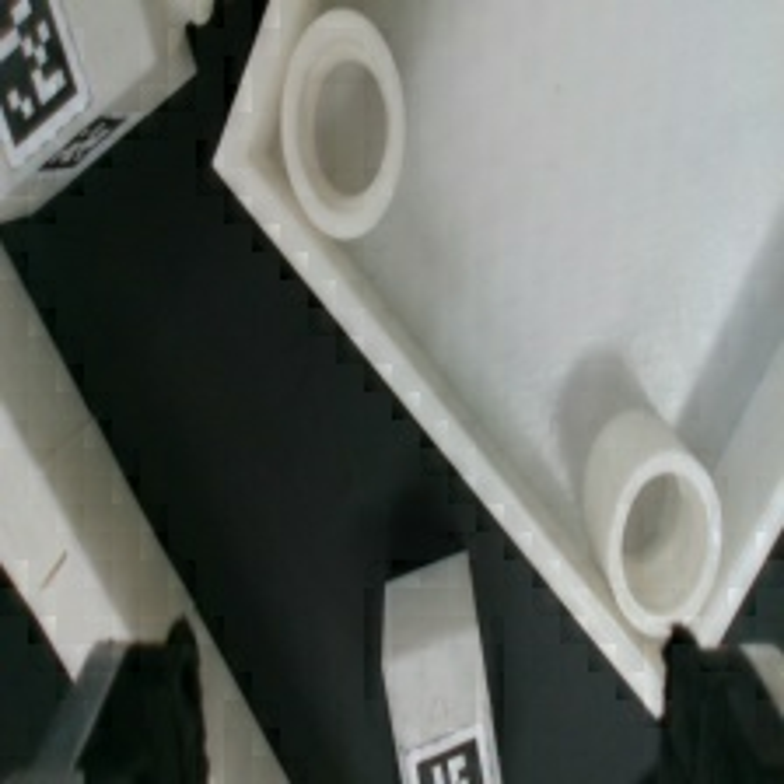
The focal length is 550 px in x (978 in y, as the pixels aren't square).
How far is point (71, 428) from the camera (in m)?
0.178
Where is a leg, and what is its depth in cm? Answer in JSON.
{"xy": [439, 677], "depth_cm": 16.9}
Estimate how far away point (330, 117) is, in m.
0.170
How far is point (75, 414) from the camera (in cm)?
18.1
